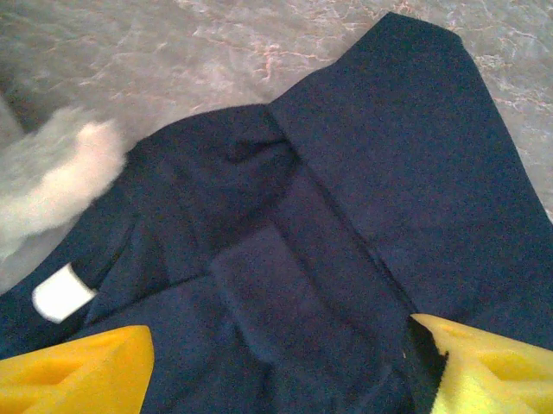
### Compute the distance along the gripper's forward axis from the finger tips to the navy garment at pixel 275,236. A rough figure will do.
For the fingertips to be even with the navy garment at pixel 275,236, the arm must advance 0.11 meters.

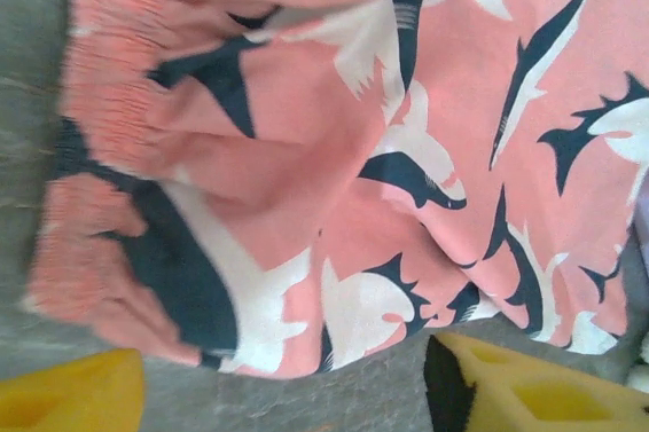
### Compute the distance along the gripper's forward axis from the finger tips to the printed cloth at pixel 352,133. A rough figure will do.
For the fingertips to be even with the printed cloth at pixel 352,133, the arm must advance 0.09 meters.

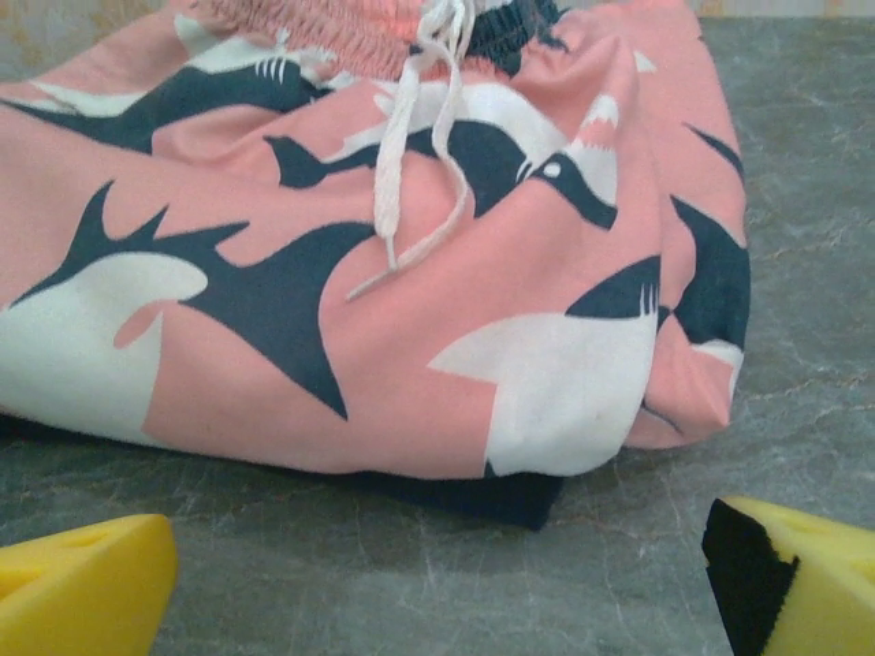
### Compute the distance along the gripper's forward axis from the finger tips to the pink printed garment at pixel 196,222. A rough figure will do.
For the fingertips to be even with the pink printed garment at pixel 196,222, the arm must advance 0.06 meters.

